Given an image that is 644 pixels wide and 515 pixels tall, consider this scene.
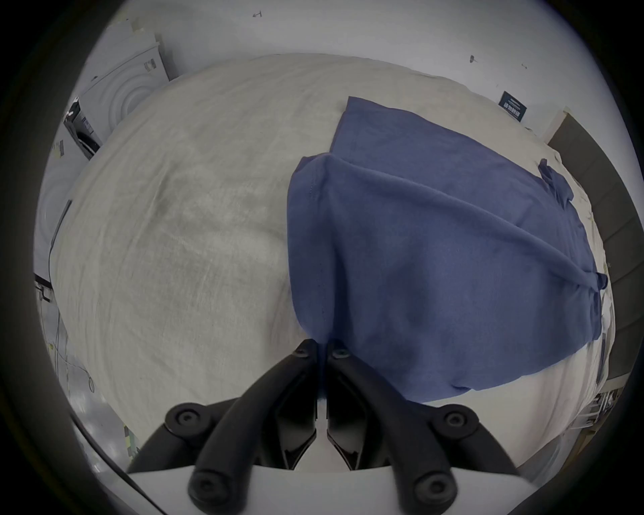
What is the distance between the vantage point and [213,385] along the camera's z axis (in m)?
0.091

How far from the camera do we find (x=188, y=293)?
11.2 centimetres

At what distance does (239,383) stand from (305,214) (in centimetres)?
11.9

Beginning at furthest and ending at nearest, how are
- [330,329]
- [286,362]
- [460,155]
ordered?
[460,155]
[330,329]
[286,362]

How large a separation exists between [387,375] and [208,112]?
1.315 ft

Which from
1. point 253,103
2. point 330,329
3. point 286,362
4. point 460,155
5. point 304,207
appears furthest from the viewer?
point 253,103

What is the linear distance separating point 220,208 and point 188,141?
0.158 m

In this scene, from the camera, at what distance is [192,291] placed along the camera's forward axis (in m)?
0.113

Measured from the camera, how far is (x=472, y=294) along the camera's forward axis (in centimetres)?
11.6

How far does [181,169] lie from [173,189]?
3.2cm

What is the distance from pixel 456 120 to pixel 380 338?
373mm

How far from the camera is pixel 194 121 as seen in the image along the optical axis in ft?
0.667

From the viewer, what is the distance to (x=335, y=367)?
0.254 feet

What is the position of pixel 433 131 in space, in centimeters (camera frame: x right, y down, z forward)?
(14.4, -16.5, 18.5)

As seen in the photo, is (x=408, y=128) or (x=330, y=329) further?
(x=408, y=128)

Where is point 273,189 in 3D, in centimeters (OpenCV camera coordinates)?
(-4.0, -5.5, 14.4)

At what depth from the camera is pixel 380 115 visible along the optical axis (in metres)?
0.186

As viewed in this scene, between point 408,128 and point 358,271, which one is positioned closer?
point 358,271

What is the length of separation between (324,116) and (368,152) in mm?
86

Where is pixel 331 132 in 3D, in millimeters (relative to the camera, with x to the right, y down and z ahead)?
(9, -134, 175)

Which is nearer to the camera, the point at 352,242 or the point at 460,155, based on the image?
the point at 352,242

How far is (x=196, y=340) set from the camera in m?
0.101

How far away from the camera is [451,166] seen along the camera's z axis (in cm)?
16.4
